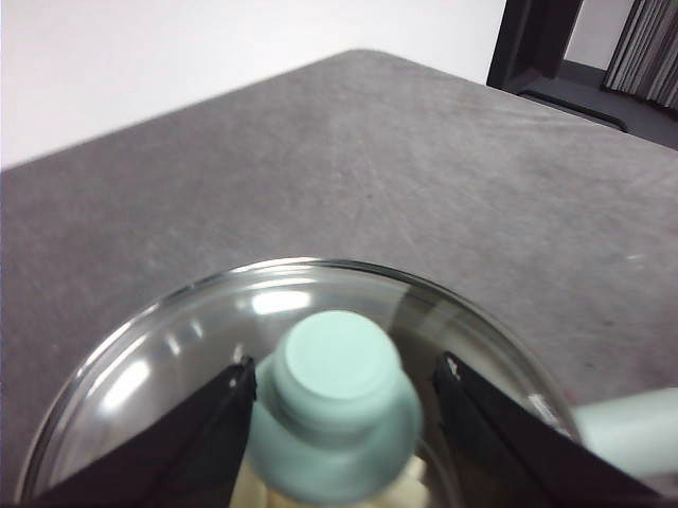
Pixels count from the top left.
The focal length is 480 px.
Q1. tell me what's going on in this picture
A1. two black gripper fingers are reaching over a shiny metal bowl, with a pale green object between them and some beige bits lower down in the bowl. the bowl sits on a dark grey surface with a rounded corner, and another pale green thing is partly visible at the right edge. the background is mostly white, with something dark in the top right.

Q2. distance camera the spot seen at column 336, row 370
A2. 11.2 cm

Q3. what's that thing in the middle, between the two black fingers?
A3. it's a smooth, pale mint-green object with a rounded, narrower top, a bit like a bottle or a knob.

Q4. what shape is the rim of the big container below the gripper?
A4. round, like a circle

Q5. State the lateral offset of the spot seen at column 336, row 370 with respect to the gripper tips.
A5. 0.3 cm to the left

